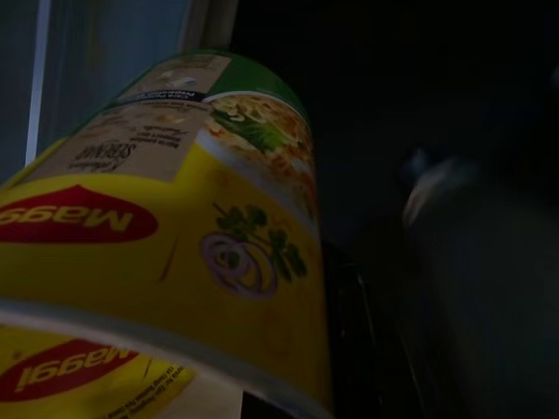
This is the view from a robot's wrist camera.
Estimate the camera's range to the spot at (140,115). Round it. Answer: ~8 centimetres
Give me the depth of the spot at (175,145). Round it. Answer: ~7 centimetres
Tell me the distance from the camera to the spot at (205,293). Round it. Answer: ~6 centimetres
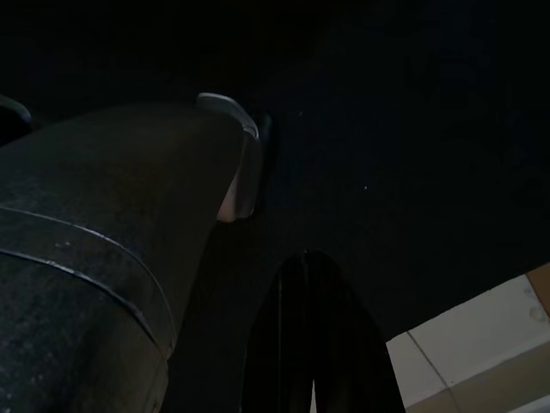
Estimate the camera's range to the spot at (51,388). Round it. Answer: ~9 centimetres
Give me the depth of the spot at (397,214). Round it. Answer: ~64 centimetres
Tell me the distance from the camera to the spot at (430,234). Round it. Answer: ~65 centimetres
